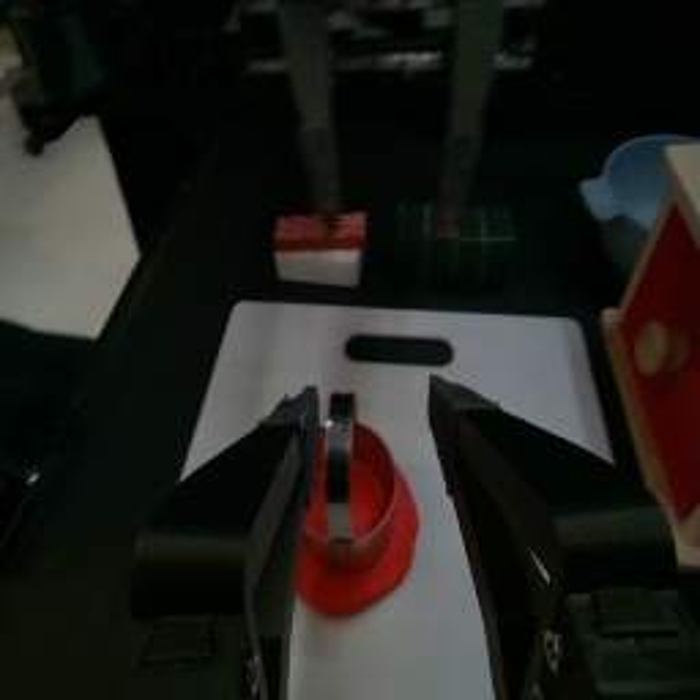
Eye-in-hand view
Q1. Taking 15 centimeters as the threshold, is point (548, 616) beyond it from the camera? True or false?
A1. false

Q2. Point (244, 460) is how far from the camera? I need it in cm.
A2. 9.5 centimeters

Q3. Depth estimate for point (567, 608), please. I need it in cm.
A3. 7.0 centimeters

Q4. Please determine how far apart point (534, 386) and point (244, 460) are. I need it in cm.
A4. 26.0 centimeters

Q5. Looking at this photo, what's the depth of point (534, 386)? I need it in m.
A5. 0.303 meters

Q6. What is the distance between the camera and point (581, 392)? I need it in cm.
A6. 29.7 centimeters

